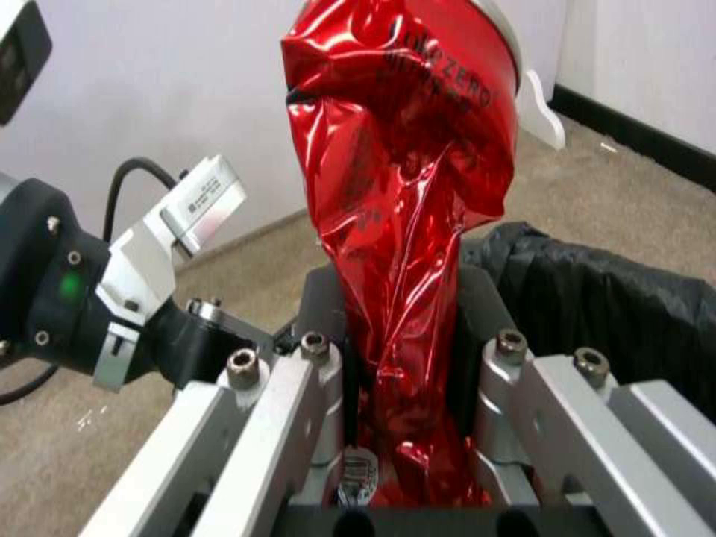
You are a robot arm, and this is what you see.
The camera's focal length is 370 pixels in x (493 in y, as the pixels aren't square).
depth order the surface at (637, 57) vs the surface at (174, 135) - farther:
surface at (637, 57)
shallower of the surface at (501, 241) and the surface at (140, 115):
surface at (501, 241)
estimated 3D distance, the surface at (501, 241) to the surface at (174, 135) (inches):
24.5
point-to-point distance the surface at (140, 115)–the surface at (637, 57) (inches):
38.6
front-most of the surface at (15, 242), the surface at (254, 193):
surface at (15, 242)
the surface at (254, 193)–the surface at (95, 58) distance (inches):
11.7
depth of the surface at (95, 58) (inches):
21.6
